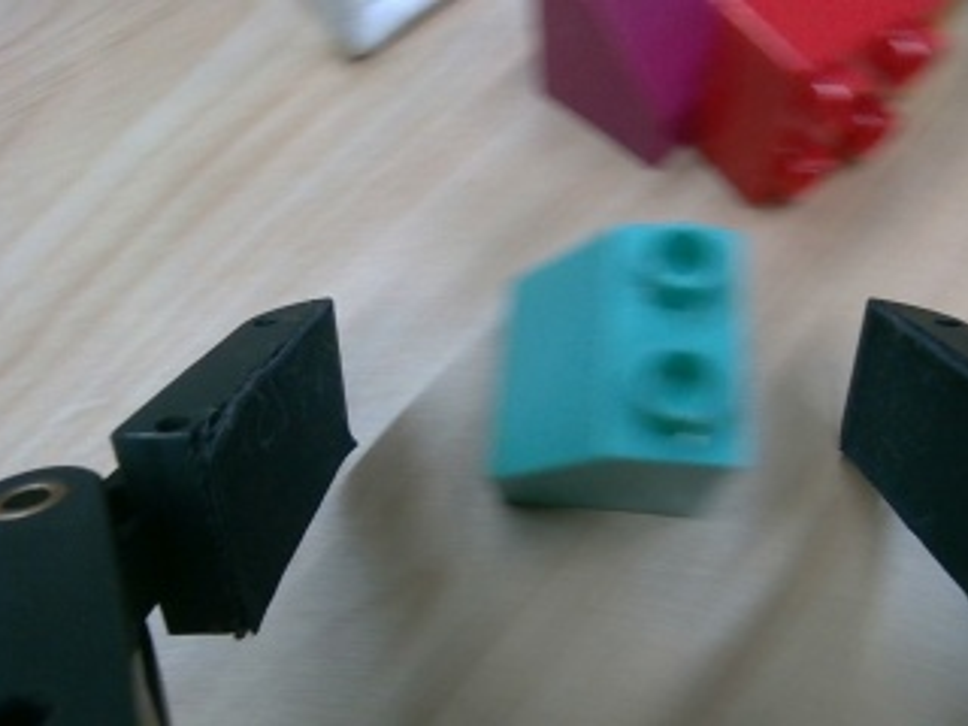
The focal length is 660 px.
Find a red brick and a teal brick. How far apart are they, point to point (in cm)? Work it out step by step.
Red brick: pixel (806, 92), depth ≈ 9.8 cm
Teal brick: pixel (627, 364), depth ≈ 8.3 cm
Gap across the image ≈ 5.0 cm
Depth gap = 9.8 - 8.3 = 1.5 cm
Distance = √(gap across the image² + depth gap²) = √(5.0² + 1.5²) = 5.2 cm
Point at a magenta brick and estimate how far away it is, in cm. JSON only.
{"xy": [627, 68], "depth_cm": 11.0}
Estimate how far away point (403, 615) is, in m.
0.10
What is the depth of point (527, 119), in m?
0.13
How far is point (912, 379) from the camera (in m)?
0.08
